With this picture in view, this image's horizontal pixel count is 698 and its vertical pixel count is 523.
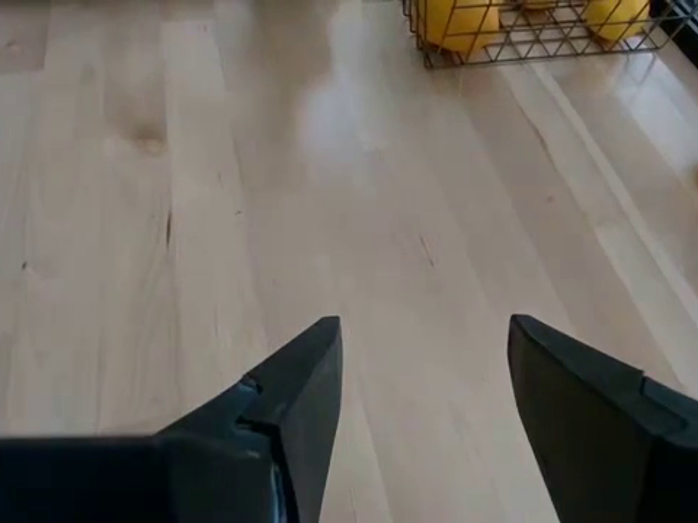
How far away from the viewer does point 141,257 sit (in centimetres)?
30.9

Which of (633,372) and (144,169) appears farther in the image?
(144,169)

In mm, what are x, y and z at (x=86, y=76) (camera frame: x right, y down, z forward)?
(-213, -151, 392)

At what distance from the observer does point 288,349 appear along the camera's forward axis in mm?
87

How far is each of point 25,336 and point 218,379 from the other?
117 mm

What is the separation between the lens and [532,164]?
0.35 m

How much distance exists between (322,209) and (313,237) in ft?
0.08

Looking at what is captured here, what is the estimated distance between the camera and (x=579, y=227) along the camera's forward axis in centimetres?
32.7

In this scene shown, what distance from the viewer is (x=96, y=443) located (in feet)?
0.12

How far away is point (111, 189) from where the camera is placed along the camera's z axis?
335mm

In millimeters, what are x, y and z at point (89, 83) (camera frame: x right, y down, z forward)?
(-209, -144, 388)

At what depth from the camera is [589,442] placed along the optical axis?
0.07 metres

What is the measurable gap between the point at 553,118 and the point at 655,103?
0.332 feet

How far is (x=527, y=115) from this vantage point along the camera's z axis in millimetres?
382

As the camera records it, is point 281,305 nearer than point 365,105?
Yes

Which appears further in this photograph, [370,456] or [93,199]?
[93,199]

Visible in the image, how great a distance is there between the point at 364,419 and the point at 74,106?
0.32 m

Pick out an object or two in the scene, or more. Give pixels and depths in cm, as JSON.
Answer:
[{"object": "lemon basket", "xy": [537, 29], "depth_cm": 44.0}]
